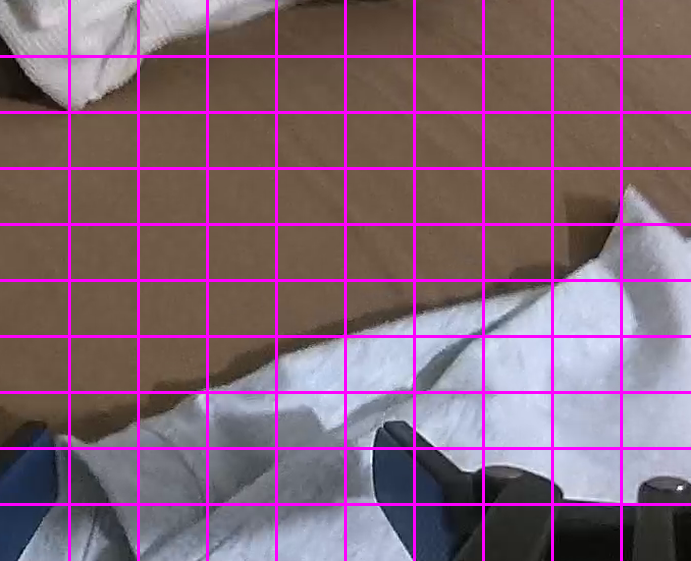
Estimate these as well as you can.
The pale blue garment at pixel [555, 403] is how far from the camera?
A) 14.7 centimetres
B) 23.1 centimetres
B
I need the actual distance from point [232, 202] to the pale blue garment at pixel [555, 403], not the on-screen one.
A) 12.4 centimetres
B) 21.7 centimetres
A
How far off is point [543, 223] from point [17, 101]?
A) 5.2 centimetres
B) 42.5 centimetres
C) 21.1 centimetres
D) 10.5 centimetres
C
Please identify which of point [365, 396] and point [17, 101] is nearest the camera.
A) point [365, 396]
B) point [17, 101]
A
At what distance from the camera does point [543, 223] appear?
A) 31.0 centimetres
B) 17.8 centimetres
A
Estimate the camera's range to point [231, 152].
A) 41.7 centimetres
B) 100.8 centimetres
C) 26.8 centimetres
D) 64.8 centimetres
C
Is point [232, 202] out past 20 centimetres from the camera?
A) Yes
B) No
A
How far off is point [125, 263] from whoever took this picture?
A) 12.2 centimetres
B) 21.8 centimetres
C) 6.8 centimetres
B
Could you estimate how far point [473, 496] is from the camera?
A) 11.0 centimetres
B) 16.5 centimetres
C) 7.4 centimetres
A
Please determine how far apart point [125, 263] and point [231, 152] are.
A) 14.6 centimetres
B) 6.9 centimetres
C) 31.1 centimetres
B
